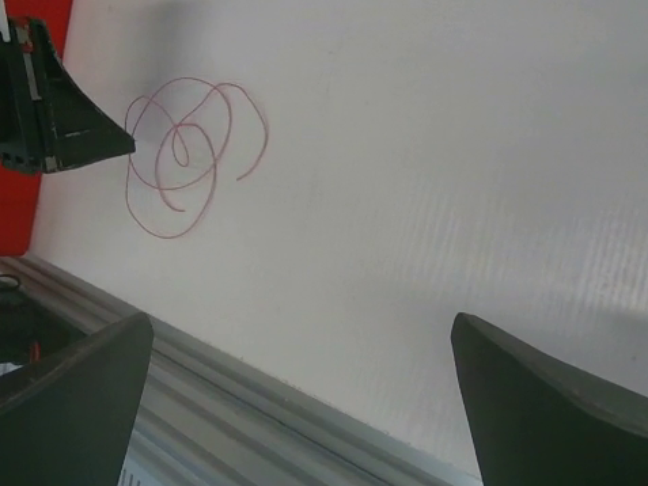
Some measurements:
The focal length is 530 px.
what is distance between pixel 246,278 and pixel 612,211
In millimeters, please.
239 mm
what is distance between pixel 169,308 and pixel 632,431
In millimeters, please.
411 mm
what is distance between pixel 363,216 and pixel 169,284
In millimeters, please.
197 mm
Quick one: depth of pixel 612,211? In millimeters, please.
254 mm
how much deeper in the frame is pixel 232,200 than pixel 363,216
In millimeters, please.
69 mm
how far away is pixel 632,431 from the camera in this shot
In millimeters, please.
70 mm
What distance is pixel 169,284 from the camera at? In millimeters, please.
443 mm
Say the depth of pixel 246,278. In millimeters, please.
389 mm
